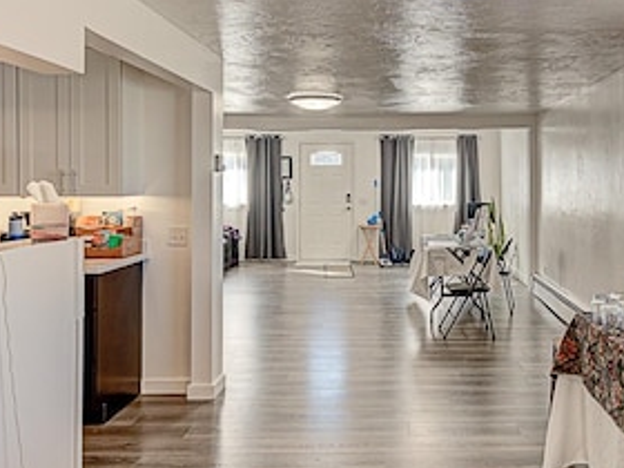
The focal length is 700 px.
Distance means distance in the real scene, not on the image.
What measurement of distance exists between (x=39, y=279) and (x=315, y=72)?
3018 millimetres

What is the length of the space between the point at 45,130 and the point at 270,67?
149 centimetres

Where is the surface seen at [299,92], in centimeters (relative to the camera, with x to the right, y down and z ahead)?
(-8, -122, 603)

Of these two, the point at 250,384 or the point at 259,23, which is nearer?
the point at 259,23

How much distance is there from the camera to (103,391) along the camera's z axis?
14.5ft

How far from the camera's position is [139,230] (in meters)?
4.89

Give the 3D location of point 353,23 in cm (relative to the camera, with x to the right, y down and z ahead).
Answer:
(22, -109, 357)

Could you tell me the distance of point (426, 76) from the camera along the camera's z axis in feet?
17.1

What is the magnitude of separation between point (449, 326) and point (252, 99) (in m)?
2.88

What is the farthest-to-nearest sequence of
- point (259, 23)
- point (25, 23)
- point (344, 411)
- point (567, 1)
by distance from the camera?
point (344, 411), point (259, 23), point (567, 1), point (25, 23)

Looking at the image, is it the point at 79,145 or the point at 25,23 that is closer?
the point at 25,23

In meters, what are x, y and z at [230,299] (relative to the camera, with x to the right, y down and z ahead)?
(-0.89, 0.74, 8.58)

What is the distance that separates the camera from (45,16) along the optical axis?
2468 millimetres

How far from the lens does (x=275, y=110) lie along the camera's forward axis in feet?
25.6

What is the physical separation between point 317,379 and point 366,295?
3.65 metres

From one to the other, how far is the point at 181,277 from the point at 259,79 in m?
1.70

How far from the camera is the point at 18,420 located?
8.39ft

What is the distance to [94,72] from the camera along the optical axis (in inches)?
173

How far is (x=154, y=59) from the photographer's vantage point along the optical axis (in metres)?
3.55

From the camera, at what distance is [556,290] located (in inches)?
288

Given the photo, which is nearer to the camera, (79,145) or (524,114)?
(79,145)

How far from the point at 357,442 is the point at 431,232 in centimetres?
845

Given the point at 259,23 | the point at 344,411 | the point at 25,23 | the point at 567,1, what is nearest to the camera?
the point at 25,23
